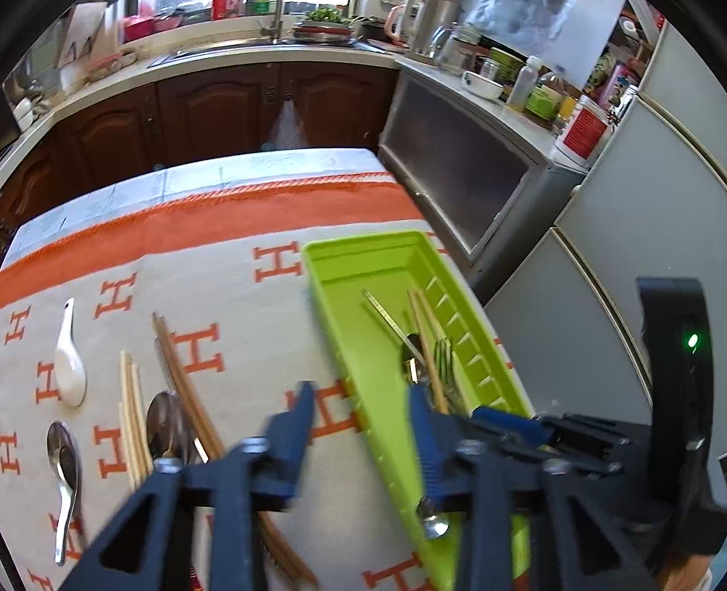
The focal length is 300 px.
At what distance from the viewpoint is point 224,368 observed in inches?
8.14

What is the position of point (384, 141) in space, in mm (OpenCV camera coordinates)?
(75, -533, 928)

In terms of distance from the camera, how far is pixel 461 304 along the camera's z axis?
0.24 m

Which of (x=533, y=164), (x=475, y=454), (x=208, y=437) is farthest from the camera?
(x=533, y=164)

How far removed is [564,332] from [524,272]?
0.15 metres

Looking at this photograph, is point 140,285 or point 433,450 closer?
point 433,450

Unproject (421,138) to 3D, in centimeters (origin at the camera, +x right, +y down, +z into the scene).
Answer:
(16.8, -45.3, 75.6)

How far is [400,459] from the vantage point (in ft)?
0.63

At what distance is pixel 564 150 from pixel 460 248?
1.184 ft

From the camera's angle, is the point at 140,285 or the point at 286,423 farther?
the point at 140,285

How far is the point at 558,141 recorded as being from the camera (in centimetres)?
48.7

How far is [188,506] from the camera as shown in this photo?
5.7cm

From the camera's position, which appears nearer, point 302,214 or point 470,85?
point 302,214

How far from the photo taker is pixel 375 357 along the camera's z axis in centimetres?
23.8

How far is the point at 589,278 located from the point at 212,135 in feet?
3.37

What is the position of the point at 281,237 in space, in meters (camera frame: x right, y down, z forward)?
(-0.085, -0.062, 0.298)

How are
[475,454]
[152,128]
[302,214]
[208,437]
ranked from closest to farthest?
[475,454] → [208,437] → [302,214] → [152,128]

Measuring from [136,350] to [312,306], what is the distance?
16.5 cm

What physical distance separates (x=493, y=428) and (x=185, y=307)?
0.26 m

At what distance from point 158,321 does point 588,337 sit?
64.0 cm

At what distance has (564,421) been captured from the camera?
144 mm

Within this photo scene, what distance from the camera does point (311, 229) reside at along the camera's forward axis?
31.4cm

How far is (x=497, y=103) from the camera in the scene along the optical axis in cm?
60.5
